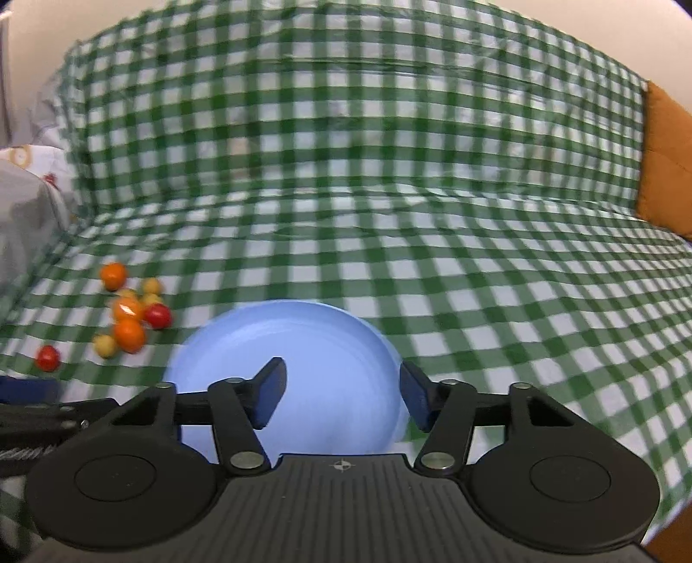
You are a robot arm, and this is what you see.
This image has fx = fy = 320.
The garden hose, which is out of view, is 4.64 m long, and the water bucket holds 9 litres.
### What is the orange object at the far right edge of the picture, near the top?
It looks like an orange cushion.

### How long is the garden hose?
The garden hose is 4.64 m long.

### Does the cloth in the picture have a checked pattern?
Yes, the cloth has a checked pattern.

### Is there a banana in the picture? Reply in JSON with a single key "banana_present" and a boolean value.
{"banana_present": false}

### Give me the range from the camera to the empty plate located at (302, 333).
12.3 inches

### Estimate the distance that separates the empty plate located at (302, 333) and the point at (480, 451).
7.7 inches

